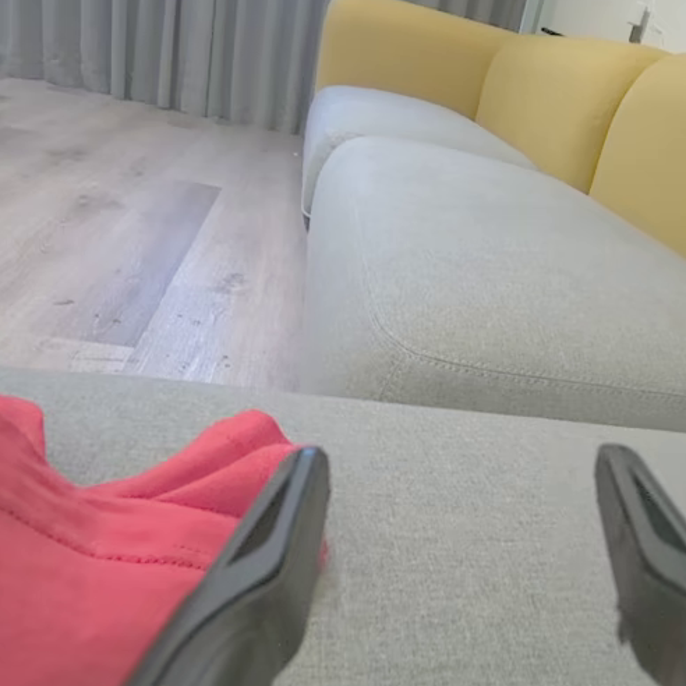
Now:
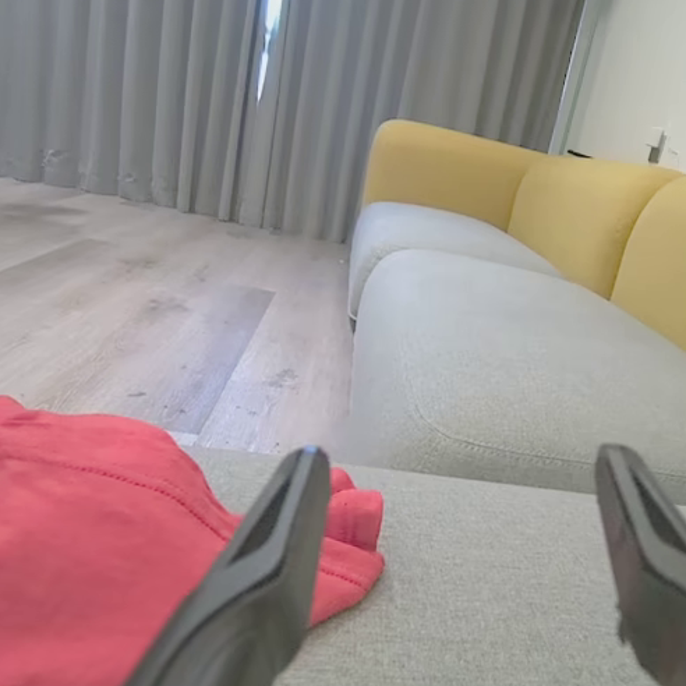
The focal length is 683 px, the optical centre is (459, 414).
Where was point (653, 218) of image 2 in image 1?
[637, 103]
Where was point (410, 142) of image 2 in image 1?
[366, 18]
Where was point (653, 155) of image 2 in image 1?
[634, 33]
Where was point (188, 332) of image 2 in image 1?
[124, 232]
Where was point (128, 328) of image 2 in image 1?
[55, 228]
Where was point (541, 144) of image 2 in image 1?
[512, 21]
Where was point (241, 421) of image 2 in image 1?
[184, 332]
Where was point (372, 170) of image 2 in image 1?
[326, 50]
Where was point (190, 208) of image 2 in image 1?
[125, 94]
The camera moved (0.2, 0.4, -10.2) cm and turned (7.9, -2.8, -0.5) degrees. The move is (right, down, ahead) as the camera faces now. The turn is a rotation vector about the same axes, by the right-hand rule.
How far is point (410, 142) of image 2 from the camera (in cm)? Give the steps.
Match in image 1: (366, 18)
Lens distortion: small
Corrected for the turn = (366, 18) rotated by (-7.9, 2.8, 0.5) degrees = (408, 136)
Shift in y = 136 − 142 = -6 px, too small to triangulate
Depth ≈ 271.5 cm
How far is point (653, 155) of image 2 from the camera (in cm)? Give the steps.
Match in image 1: (634, 33)
Lens distortion: small
Corrected for the turn = (634, 33) rotated by (-7.9, 2.8, 0.5) degrees = (661, 146)
Shift in y = 146 − 155 = -9 px, too small to triangulate
Depth ≈ 232.8 cm
